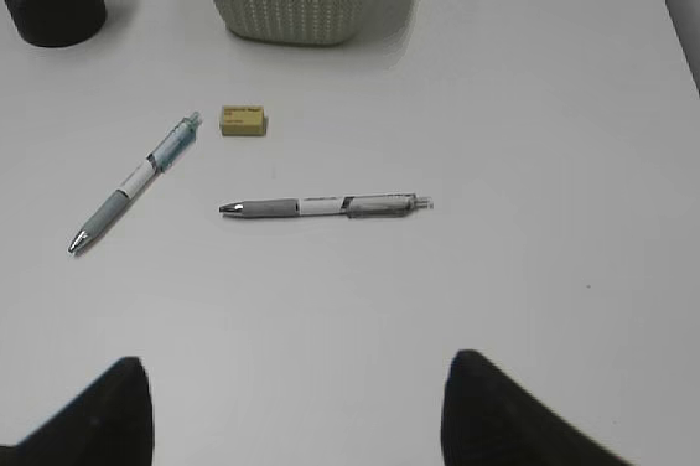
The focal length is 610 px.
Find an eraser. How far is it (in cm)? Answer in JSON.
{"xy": [242, 120], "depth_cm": 45.6}
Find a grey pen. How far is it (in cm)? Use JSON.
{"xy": [181, 136], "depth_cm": 45.2}
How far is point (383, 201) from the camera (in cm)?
41.5
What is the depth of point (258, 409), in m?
0.345
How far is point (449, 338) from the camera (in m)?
0.367
